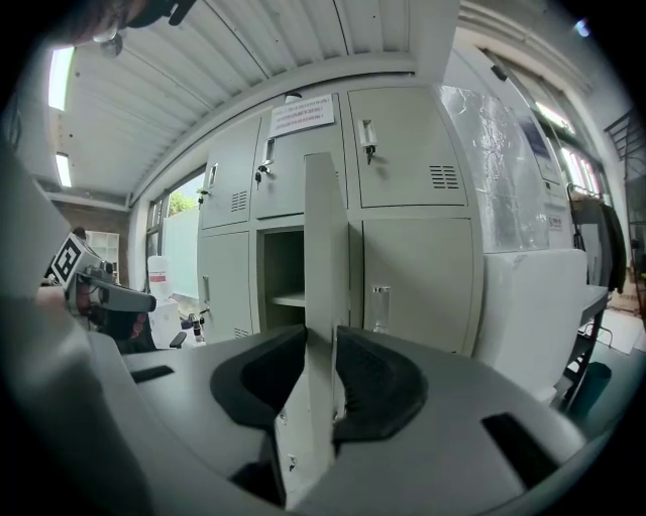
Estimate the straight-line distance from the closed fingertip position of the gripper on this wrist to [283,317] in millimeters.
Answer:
467

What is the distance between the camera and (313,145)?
0.370 meters

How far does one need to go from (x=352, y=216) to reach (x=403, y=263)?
0.511ft

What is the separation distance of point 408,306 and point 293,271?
419mm

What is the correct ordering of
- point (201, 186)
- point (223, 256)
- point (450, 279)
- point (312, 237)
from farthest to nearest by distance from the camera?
point (201, 186)
point (223, 256)
point (450, 279)
point (312, 237)

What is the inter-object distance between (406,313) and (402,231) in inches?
7.31

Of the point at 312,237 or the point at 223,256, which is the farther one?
the point at 223,256

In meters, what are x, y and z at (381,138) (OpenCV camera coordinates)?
(0.151, -0.300, 0.323)

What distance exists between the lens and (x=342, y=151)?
1.146ft

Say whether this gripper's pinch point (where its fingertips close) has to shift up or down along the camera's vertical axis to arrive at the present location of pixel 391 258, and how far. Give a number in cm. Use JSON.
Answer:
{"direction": "up", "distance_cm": 4.5}

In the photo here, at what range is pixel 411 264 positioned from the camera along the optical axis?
1.002 ft

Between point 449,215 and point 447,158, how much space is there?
5.95 inches

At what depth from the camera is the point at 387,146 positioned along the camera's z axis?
320mm

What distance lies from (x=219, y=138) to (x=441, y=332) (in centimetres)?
103.9

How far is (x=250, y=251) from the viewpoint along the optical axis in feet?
1.395

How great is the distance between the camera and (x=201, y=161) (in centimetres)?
153.0

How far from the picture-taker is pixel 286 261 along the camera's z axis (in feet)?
1.800

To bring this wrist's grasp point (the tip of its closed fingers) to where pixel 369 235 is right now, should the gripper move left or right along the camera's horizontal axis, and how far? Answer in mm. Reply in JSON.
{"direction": "right", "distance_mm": 114}

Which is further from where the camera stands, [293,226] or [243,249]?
[243,249]

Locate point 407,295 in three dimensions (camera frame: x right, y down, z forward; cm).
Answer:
(18.8, 9.1, 30.6)

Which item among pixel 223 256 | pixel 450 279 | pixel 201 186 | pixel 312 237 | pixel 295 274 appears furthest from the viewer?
pixel 201 186

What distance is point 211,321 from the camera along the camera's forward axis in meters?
0.482

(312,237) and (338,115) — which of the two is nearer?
(312,237)

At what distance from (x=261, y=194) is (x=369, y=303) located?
0.414m

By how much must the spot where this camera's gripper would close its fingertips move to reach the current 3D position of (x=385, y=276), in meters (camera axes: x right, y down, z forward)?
(0.145, -0.005, 0.214)

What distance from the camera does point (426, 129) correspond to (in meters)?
0.288

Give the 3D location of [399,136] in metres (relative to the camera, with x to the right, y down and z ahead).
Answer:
(0.198, -0.305, 0.310)
